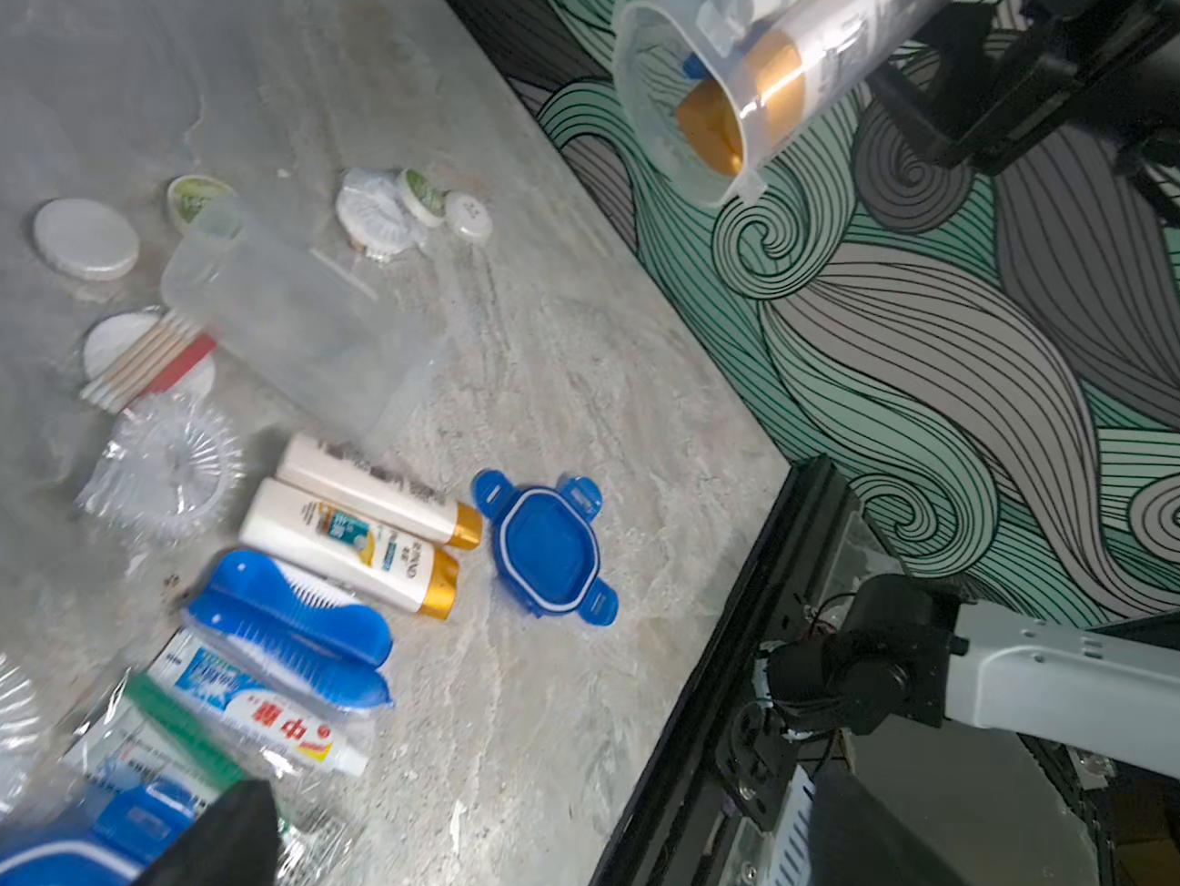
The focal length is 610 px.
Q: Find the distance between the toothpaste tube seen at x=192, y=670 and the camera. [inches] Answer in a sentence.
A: The toothpaste tube seen at x=192, y=670 sits 11.2 in from the camera.
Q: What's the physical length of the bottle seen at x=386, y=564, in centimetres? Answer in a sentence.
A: At full length, the bottle seen at x=386, y=564 measures close to 11.6 cm.
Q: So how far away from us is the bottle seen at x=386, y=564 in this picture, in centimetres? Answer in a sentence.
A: Relative to the camera, the bottle seen at x=386, y=564 sits at a depth of 33.5 cm.
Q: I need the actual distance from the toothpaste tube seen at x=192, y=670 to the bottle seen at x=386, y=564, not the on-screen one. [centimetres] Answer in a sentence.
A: As the crow flies, the toothpaste tube seen at x=192, y=670 to the bottle seen at x=386, y=564 is 10.0 cm.
